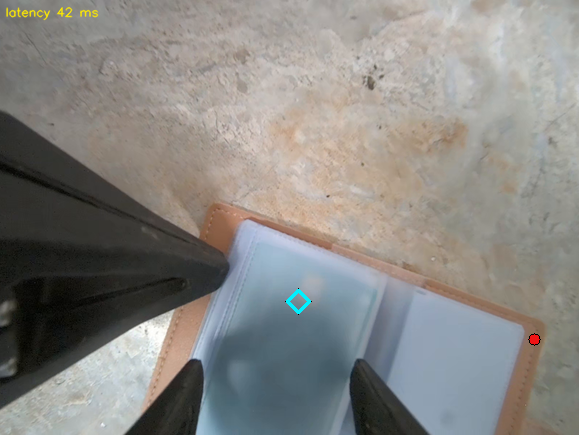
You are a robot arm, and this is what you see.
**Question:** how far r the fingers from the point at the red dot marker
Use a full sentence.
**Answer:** Distance from the claw tips to the point at the red dot marker is estimated at 12.1 centimetres.

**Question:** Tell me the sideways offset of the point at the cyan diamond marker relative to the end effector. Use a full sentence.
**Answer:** The TCP must translate sideways to align with the point at the cyan diamond marker, by 1.2 centimetres right.

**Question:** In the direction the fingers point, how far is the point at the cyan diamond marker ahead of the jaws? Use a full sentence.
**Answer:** Counting only the direction the gripper points, the point at the cyan diamond marker is ahead of the jaw tips by 1.8 centimetres.

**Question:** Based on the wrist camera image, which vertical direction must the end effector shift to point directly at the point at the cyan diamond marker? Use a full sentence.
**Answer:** Aiming the end effector at the point at the cyan diamond marker requires, in the camera image, a move up.

